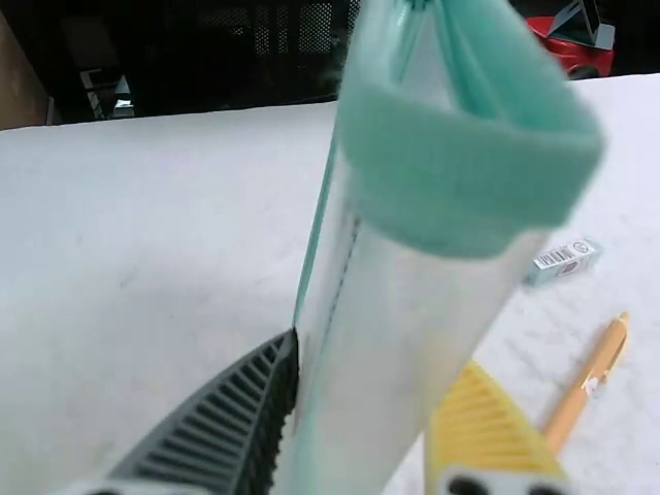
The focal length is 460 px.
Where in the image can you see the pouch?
(413, 330)

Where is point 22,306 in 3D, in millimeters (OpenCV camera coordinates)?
(-188, 36, 285)

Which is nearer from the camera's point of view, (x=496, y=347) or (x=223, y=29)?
(x=496, y=347)

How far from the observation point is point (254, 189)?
37.4 centimetres

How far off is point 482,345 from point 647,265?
156 millimetres

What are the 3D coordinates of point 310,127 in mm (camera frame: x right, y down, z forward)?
(-19, -114, 441)

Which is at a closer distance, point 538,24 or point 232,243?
point 232,243

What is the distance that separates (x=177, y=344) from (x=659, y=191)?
1.338 ft

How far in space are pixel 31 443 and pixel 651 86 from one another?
0.664 m

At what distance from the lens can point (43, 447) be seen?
22.9 centimetres

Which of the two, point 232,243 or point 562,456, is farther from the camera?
point 232,243

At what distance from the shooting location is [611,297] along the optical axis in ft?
1.044

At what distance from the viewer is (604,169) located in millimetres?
409

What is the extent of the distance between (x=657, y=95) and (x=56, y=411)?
63.4 cm

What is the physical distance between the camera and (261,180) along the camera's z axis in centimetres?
38.1

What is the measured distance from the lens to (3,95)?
92.5 cm

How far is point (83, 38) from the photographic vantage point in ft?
4.458

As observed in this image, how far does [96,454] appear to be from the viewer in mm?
228

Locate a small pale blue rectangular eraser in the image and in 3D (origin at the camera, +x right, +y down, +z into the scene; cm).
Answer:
(566,259), at (16.4, 0.8, 32.5)

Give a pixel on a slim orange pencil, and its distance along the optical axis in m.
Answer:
(593, 376), 0.270 m
